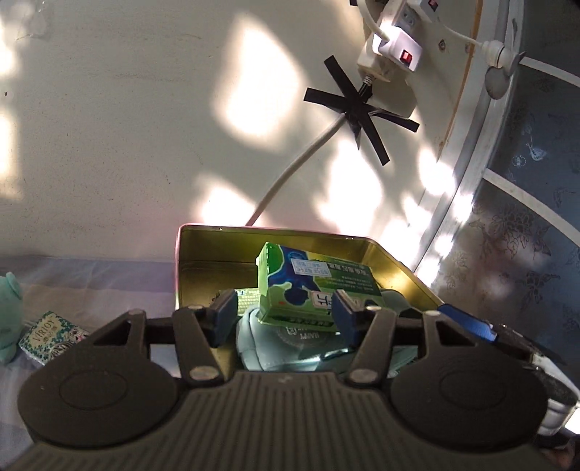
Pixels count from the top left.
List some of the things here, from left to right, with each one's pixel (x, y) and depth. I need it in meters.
light blue pouch: [260, 346], 0.207 m
green medicine box: [296, 287], 0.237 m

